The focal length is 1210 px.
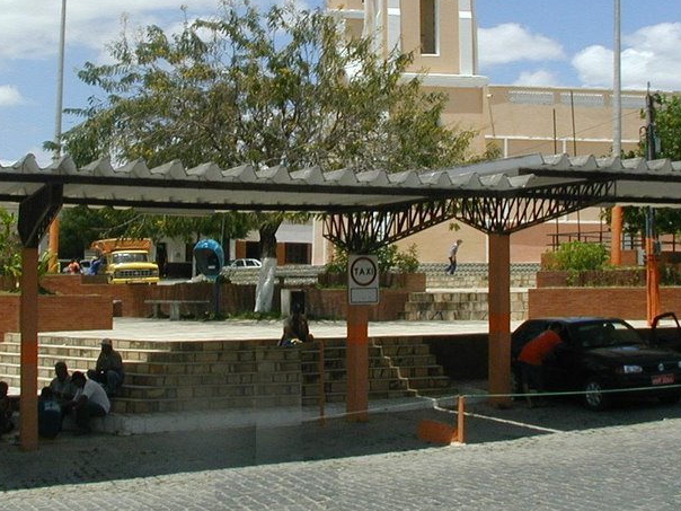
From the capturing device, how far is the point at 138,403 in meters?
18.3

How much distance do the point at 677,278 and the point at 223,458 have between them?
2022cm

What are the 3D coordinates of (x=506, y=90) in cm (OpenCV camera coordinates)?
(693, -685, 5010)

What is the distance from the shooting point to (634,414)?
57.9 ft

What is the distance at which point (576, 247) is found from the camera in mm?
32943

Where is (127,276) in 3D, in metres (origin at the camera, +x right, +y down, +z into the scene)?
(-8.71, 0.87, 49.99)

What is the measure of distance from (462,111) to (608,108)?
6.02 m

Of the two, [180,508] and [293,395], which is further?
[293,395]

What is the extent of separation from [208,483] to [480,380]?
33.0ft

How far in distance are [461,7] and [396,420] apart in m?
35.5

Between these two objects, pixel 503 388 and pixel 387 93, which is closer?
pixel 503 388

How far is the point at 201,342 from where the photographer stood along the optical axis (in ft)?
65.3

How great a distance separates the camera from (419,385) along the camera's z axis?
68.9 ft

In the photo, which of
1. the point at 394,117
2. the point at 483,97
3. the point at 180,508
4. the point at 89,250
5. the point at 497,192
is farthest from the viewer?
the point at 89,250

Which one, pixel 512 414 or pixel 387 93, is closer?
pixel 512 414

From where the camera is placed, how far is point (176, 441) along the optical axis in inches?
664

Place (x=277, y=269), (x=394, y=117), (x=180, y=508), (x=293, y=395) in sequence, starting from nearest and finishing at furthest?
(x=180, y=508) < (x=293, y=395) < (x=394, y=117) < (x=277, y=269)

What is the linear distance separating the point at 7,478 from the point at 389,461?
4388 millimetres

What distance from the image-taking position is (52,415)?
655 inches

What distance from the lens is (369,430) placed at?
1718 cm

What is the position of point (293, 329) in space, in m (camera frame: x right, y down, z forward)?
(-0.79, 1.25, 20.58)

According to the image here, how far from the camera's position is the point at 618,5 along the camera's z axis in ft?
119

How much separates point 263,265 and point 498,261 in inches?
569
